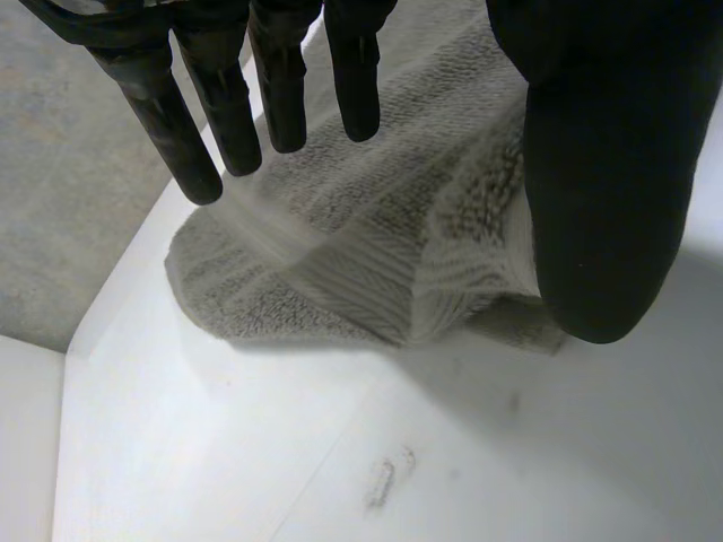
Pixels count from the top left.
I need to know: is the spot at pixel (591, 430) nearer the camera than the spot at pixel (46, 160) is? yep
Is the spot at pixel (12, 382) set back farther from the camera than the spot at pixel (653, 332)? yep
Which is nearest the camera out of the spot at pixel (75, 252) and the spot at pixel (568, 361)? the spot at pixel (568, 361)
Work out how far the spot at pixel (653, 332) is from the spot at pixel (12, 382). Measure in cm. 62.0 centimeters
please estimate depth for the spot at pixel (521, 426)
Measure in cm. 12.9 centimeters
